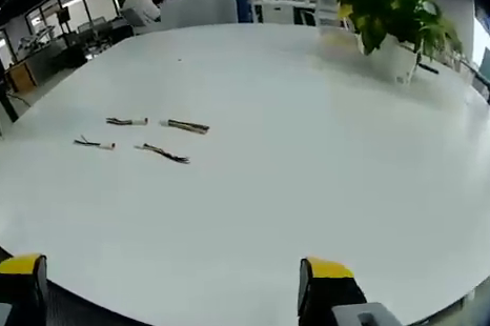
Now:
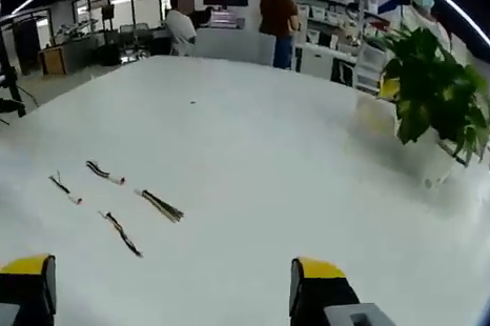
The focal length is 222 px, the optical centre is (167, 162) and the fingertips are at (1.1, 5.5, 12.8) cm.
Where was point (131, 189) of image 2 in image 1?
[157, 123]
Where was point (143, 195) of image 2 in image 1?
[170, 124]
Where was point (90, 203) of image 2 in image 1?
[124, 144]
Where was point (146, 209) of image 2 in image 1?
[177, 132]
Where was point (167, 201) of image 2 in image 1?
[192, 122]
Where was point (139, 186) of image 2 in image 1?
[162, 118]
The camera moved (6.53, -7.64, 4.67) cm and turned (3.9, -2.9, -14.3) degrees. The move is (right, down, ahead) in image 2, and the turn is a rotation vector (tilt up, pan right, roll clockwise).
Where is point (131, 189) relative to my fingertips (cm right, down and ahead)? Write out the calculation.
Match in image 1: (157, 123)
Lens distortion: small
Without the rotation = (157, 123) rotated by (-3.9, 2.9, 14.3) degrees = (176, 138)
Parallax in y = 138 - 189 = -51 px
Pixels from centre = 138 - 162 = -24 px
Depth = (focal length * move down - pixels from centre * move ahead) / parallax = (222 * (-7.64) - (-24) * 4.67) / (-51) = (-1696.08 - (-112.08)) / (-51) = -1584 / (-51) = 31.1 cm
Right of the camera = (x - centre x) * depth / focal length = (131 - 167) * 31.1 / 222 = -5.0 cm
Down from the camera = (y - centre y) * depth / focal length = (189 - 162) * 31.1 / 222 = 3.8 cm
Offset = (right, down, depth) - fingertips = (-5.0, 3.8, 31.1) - (1.1, 5.5, 12.8) = (-6.1, -1.7, 18.3) cm
If I closed now, would that point be between the fingertips? no
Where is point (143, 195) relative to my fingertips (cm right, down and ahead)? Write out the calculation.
Match in image 1: (170, 124)
Lens distortion: small
Without the rotation = (170, 124) rotated by (-3.9, 2.9, 14.3) degrees = (188, 142)
Parallax in y = 142 - 195 = -53 px
Pixels from centre = 142 - 162 = -20 px
Depth = (focal length * move down - pixels from centre * move ahead) / parallax = (222 * (-7.64) - (-20) * 4.67) / (-53) = (-1696.08 - (-93.4)) / (-53) = -1602.68 / (-53) = 30.2 cm
Right of the camera = (x - centre x) * depth / focal length = (143 - 167) * 30.2 / 222 = -3.3 cm
Down from the camera = (y - centre y) * depth / focal length = (195 - 162) * 30.2 / 222 = 4.5 cm
Offset = (right, down, depth) - fingertips = (-3.3, 4.5, 30.2) - (1.1, 5.5, 12.8) = (-4.4, -1.0, 17.4) cm
If I closed now, would that point be between the fingertips? no
